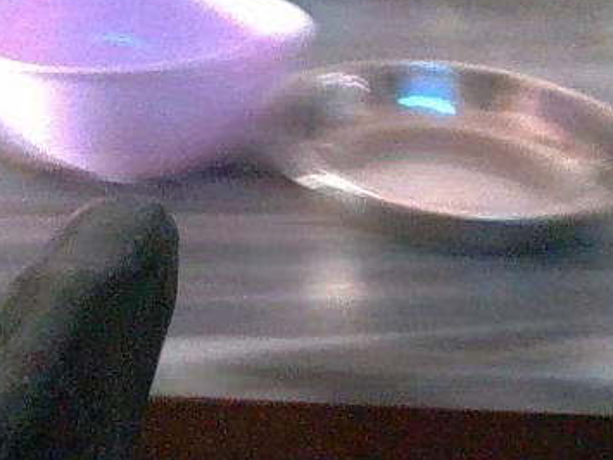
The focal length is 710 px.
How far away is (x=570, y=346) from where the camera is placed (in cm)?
21.5

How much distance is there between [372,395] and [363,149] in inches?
4.96

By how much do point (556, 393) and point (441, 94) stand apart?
6.85 inches

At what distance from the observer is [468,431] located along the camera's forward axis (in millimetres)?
216

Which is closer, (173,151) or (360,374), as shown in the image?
(360,374)

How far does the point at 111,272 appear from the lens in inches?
3.08

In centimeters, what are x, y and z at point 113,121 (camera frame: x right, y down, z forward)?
(-6.7, -3.8, 24.8)

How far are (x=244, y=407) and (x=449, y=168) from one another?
0.483ft

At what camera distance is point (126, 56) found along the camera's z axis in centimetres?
32.7

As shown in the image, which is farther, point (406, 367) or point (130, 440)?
point (406, 367)

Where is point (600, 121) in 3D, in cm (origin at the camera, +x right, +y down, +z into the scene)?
(13.2, -4.9, 30.4)

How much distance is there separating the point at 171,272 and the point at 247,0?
0.25m

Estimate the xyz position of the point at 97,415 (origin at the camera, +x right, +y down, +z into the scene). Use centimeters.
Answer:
(-2.1, 1.9, 7.4)

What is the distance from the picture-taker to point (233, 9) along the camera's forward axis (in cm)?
32.9

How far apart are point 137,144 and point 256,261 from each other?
0.201 ft

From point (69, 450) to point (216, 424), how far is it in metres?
0.16

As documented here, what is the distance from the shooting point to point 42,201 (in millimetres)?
280

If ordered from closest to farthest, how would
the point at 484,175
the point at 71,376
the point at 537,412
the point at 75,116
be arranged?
1. the point at 71,376
2. the point at 537,412
3. the point at 75,116
4. the point at 484,175

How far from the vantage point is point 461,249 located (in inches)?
10.02

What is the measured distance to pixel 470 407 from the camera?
0.696 ft

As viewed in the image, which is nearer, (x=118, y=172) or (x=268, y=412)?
(x=268, y=412)

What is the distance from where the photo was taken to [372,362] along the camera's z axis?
0.700 feet

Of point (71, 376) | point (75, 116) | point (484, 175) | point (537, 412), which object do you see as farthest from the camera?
point (484, 175)
